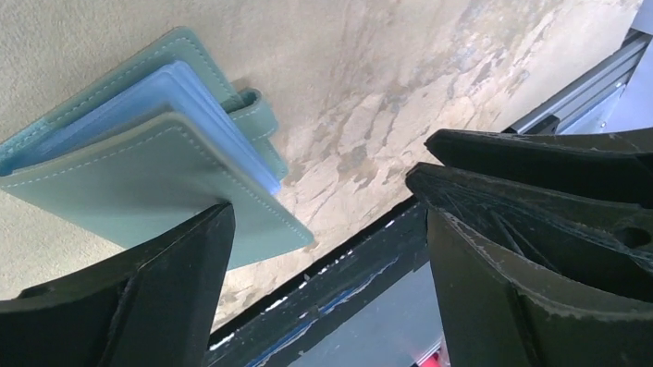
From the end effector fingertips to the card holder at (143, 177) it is 6.4 cm.
